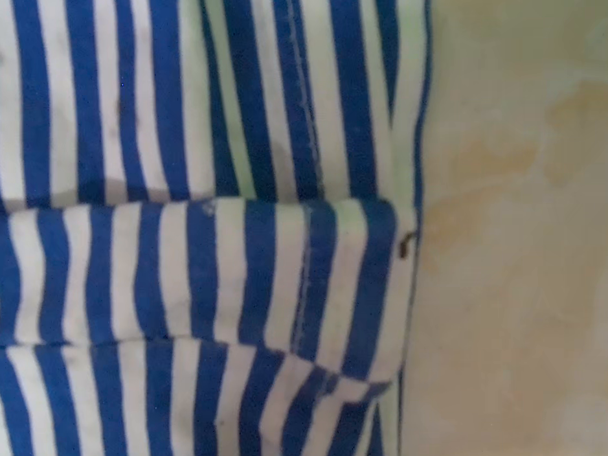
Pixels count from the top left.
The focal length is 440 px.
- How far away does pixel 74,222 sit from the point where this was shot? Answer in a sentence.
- Along the camera's viewing axis, pixel 74,222 is 7.3 centimeters out.
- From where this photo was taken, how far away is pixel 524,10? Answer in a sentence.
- The camera depth at pixel 524,10 is 8.4 centimeters.
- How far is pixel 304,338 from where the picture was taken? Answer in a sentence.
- The depth of pixel 304,338 is 8.2 centimeters.
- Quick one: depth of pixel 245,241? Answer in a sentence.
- Pixel 245,241 is at a depth of 7.7 centimeters.
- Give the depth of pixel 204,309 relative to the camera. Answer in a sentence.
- The range from the camera to pixel 204,309 is 7.9 centimeters.
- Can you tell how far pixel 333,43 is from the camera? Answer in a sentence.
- Measured from the camera, pixel 333,43 is 7.7 centimeters away.
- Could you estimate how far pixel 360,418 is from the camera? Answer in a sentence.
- Pixel 360,418 lies at roughly 8.6 centimeters from the camera.
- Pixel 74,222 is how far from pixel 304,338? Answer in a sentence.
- Pixel 74,222 lies at a distance from pixel 304,338 of about 4.7 centimeters.
